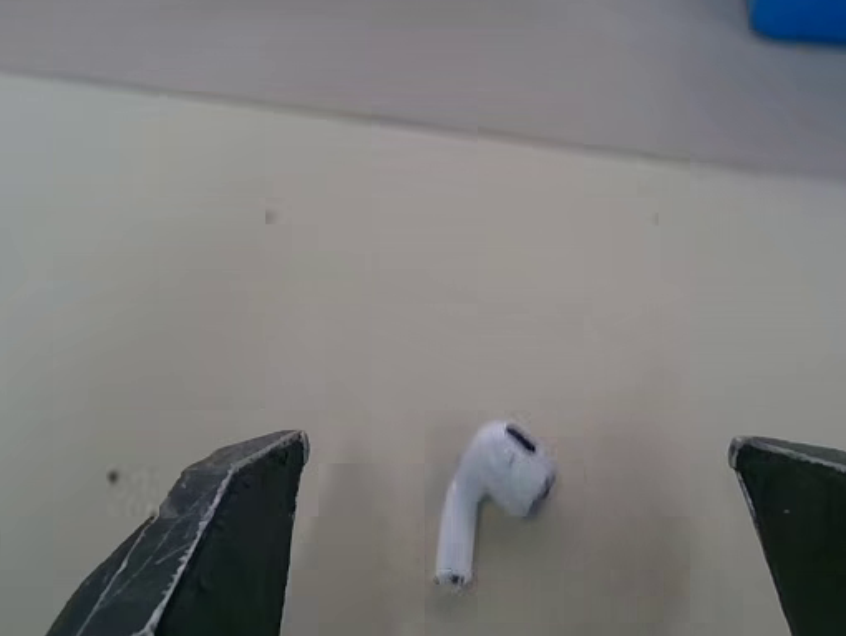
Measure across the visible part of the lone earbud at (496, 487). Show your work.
Physical span ≈ 3.1 cm
Endpoints: (435, 579), (530, 437)
Span in the image = √((530 − 435)² + (579 − 437)²) = 171 px
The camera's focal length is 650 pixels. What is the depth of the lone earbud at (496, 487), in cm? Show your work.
Depth = focal length × physical span ÷ span in the image = 650 × 3.1 ÷ 171 = 11.8 cm
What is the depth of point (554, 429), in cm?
12.3
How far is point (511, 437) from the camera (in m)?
0.121
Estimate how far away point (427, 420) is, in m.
0.125
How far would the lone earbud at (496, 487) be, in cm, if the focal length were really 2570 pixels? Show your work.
Depth = focal length × physical span ÷ span in the image = 2570 × 3.1 ÷ 171 = 46.6 cm
